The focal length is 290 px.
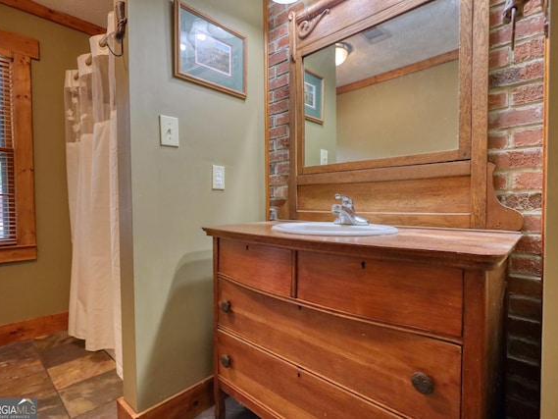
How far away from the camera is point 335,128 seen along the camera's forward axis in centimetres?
142

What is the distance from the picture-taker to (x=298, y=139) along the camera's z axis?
5.09 ft

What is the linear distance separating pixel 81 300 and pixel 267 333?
153 centimetres

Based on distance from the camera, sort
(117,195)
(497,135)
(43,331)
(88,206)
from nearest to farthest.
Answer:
(497,135) → (117,195) → (88,206) → (43,331)

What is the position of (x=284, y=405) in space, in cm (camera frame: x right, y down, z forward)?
(2, 65, 96)

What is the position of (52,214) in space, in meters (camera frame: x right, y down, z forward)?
(-1.69, 0.04, 2.22)

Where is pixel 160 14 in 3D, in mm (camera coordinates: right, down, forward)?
(-497, -822, 1237)

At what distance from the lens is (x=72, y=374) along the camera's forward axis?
5.49 feet

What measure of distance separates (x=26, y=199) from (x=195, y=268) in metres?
1.58

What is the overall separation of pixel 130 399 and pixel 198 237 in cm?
72

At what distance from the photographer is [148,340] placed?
1.23m

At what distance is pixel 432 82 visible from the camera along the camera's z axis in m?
1.12

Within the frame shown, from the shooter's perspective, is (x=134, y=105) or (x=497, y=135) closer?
(x=497, y=135)

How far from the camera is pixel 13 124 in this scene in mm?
2056

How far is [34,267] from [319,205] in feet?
6.99

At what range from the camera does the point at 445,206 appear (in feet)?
3.50

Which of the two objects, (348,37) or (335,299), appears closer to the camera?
(335,299)

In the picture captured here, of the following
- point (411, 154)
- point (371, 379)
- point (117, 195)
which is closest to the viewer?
point (371, 379)

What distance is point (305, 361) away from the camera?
90 cm

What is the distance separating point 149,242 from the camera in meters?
1.22

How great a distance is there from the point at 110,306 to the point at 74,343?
0.52m

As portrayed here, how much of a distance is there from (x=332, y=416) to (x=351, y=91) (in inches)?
50.9

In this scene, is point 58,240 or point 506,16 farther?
point 58,240
